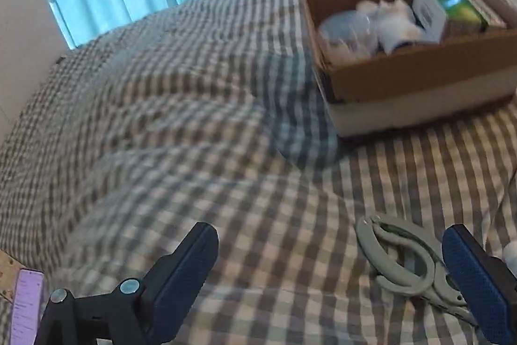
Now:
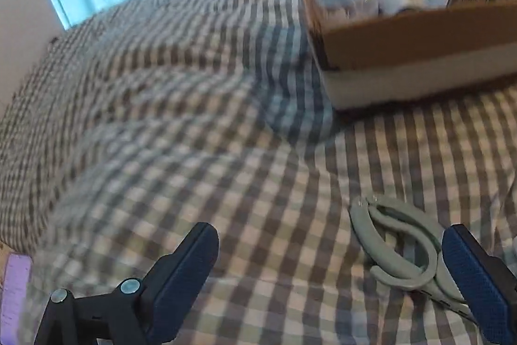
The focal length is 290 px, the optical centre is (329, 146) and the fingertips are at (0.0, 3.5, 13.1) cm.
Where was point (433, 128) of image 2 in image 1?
[429, 152]
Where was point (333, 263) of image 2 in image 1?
[343, 274]
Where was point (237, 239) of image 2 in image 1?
[259, 255]
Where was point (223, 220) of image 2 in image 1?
[246, 239]
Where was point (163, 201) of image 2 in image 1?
[191, 223]
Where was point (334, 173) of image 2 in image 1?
[341, 196]
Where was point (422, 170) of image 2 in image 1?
[420, 190]
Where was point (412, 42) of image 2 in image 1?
[409, 76]
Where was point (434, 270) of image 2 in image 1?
[432, 278]
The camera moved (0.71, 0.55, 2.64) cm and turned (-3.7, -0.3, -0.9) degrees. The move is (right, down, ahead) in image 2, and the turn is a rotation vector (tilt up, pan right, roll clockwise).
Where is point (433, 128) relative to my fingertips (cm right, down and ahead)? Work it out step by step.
Match in image 1: (429, 152)
Lens distortion: small
With the camera's turn undone = (429, 152) rotated by (3.7, 0.3, 0.9) degrees = (431, 135)
Disparity in y = 135 - 128 = 7 px, too small to triangulate
Estimated depth ≈ 24.9 cm
Right of the camera ≈ 9.4 cm
Down from the camera ≈ -1.6 cm
From the fingertips = (right, down, depth) - fingertips = (9.4, -1.6, 24.9) - (0.0, 3.5, 13.1) = (9.4, -5.1, 11.8) cm
Would closing now pinch that exact spot? no
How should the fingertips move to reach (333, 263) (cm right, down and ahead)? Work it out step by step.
Match in image 1: (343, 274)
Lens distortion: too large to triangulate
Estimated depth ≈ 17.4 cm
Right of the camera ≈ 0.3 cm
Down from the camera ≈ 7.4 cm
From the fingertips = (right, down, depth) - fingertips = (0.3, 7.4, 17.4) - (0.0, 3.5, 13.1) = (0.3, 3.9, 4.3) cm
Would closing now pinch that exact spot? no
